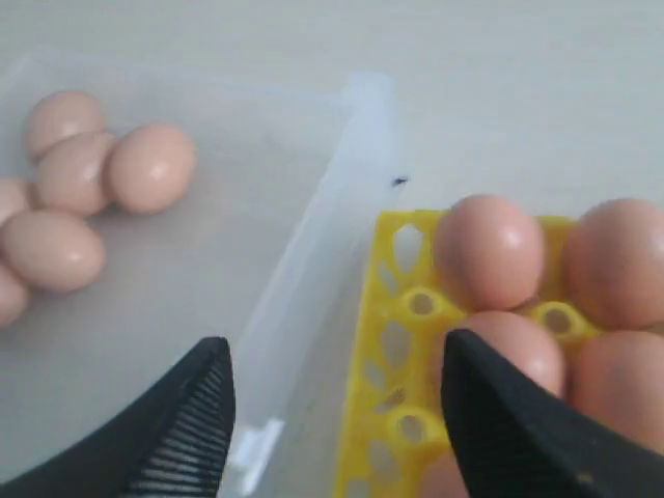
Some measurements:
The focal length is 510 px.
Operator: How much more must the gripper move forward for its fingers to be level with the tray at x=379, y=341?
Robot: 3 in
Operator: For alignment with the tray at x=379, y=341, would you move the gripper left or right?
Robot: right
